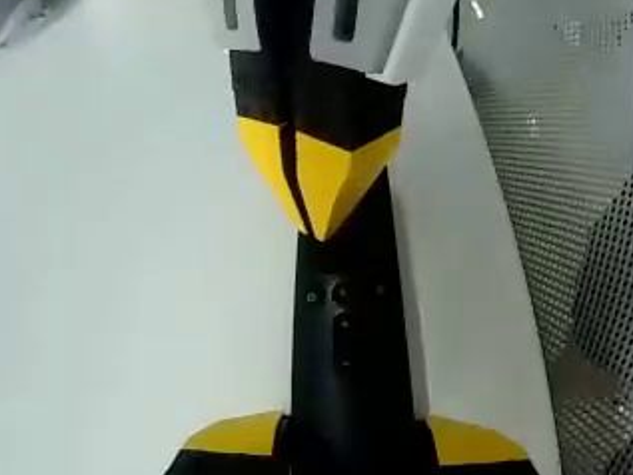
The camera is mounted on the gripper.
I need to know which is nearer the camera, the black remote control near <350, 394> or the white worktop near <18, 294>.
The black remote control.

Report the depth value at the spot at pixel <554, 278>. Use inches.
Approximately 6.8 inches.

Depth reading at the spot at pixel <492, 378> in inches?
Approximately 5.2 inches.

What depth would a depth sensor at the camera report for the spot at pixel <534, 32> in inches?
Approximately 7.9 inches.

